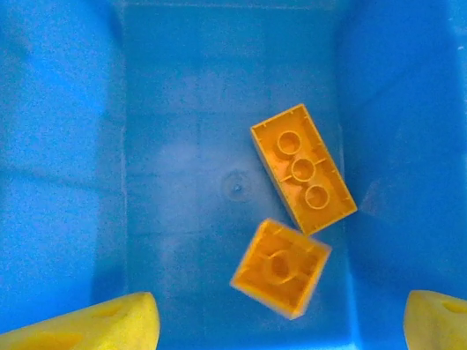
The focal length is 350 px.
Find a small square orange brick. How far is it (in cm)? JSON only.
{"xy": [280, 268], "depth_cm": 15.7}
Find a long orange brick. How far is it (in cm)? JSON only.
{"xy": [303, 168], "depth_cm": 17.6}
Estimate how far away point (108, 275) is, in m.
0.17
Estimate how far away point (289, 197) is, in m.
0.18
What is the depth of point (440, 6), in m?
0.11
